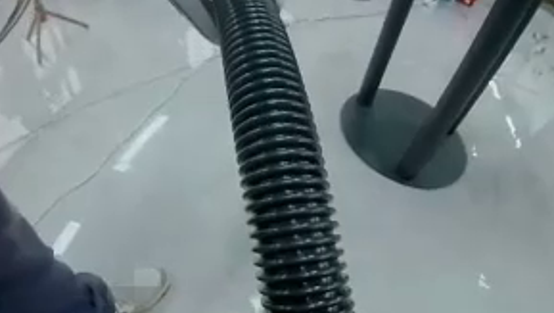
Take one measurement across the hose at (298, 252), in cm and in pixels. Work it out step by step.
True size ≈ 3.6 cm
Endpoints: (256, 261), (340, 245)
Size in pixels = √((340 - 256)² + (261 - 245)²) = 86 px
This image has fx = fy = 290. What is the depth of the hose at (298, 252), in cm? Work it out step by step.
Distance = focal length × true size / size in pixels = 290 × 3.6 / 86 = 12.1 cm
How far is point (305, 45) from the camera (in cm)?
147.8
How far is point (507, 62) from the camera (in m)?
2.028
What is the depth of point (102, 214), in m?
0.736
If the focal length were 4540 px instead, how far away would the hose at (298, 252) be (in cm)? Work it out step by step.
Distance = focal length × true size / size in pixels = 4540 × 3.6 / 86 = 190.0 cm
